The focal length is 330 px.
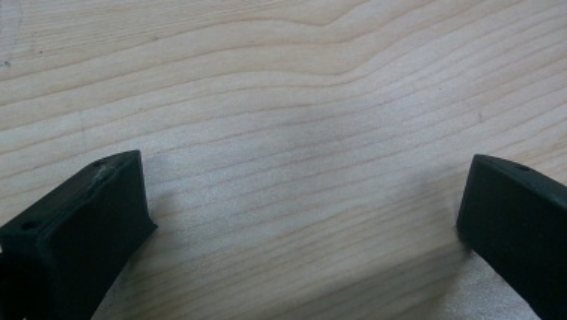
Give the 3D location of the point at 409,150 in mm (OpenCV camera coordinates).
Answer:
(41, -3, 108)

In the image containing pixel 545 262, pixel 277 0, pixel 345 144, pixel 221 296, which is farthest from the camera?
pixel 277 0

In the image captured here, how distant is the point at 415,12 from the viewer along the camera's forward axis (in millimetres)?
134

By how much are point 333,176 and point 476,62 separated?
0.243ft

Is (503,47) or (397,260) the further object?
(503,47)

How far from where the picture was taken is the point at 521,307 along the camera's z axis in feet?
0.298

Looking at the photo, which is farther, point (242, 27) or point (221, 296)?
point (242, 27)

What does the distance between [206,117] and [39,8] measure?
8.9 centimetres

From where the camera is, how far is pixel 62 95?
111 mm

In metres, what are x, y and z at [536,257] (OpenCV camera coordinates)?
(0.050, 0.020, 0.067)

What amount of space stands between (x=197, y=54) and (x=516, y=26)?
0.127 metres

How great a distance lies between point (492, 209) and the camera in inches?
3.03

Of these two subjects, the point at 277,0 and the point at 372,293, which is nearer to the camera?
the point at 372,293

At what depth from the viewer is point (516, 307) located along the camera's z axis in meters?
0.091

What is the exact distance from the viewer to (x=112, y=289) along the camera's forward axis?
0.288 ft

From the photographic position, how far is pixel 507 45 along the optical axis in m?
0.128

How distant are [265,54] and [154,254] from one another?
7.9 cm

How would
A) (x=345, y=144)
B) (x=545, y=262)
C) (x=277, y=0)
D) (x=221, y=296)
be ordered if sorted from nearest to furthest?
1. (x=545, y=262)
2. (x=221, y=296)
3. (x=345, y=144)
4. (x=277, y=0)

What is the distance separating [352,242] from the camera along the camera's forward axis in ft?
0.314

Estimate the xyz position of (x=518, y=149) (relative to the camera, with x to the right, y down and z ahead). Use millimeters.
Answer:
(78, -4, 110)

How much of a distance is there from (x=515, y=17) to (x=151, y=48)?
147 mm

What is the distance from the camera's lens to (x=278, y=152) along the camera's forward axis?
106 mm

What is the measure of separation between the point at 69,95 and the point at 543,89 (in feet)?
0.559
